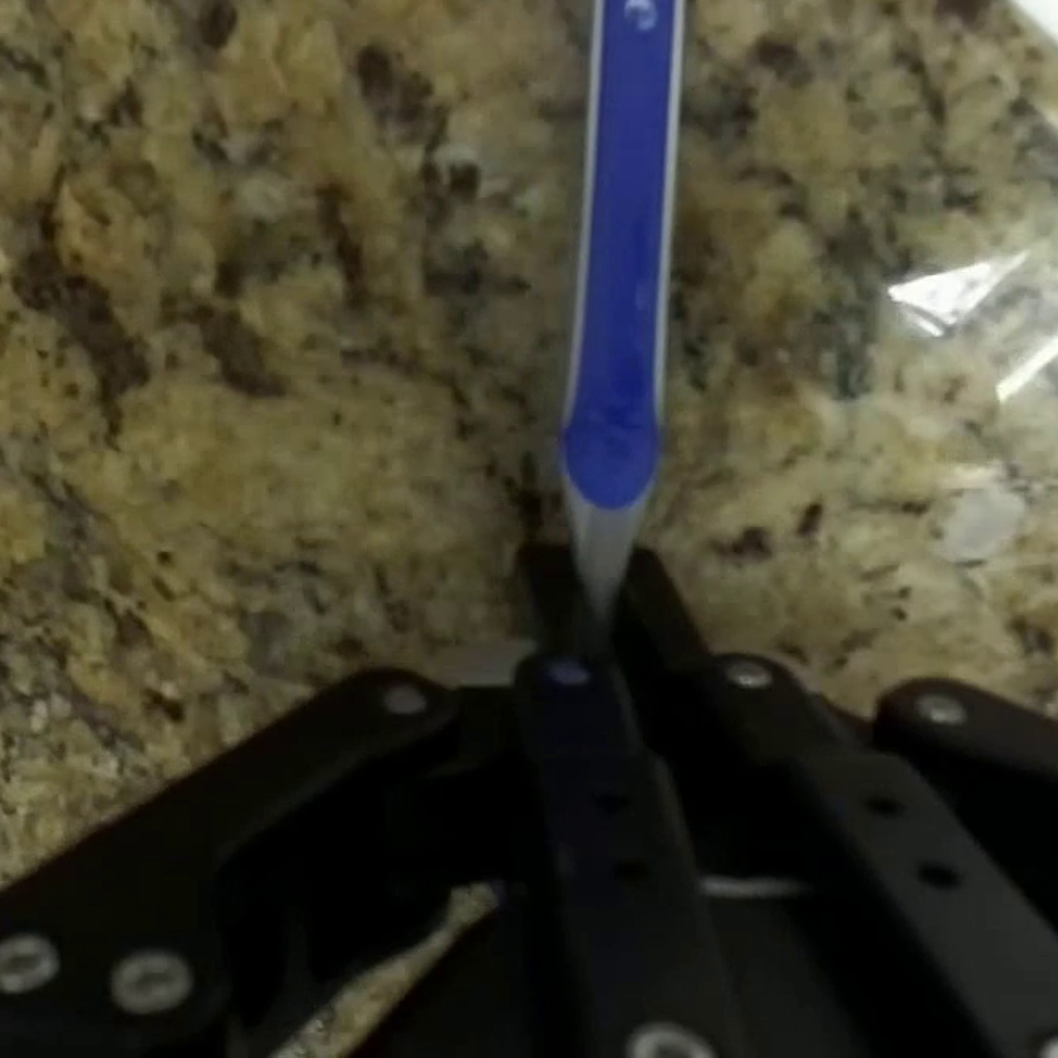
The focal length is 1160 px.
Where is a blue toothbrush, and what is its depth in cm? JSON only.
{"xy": [620, 459], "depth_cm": 15.0}
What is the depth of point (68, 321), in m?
0.188
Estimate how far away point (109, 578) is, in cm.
19.8
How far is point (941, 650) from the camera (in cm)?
16.5
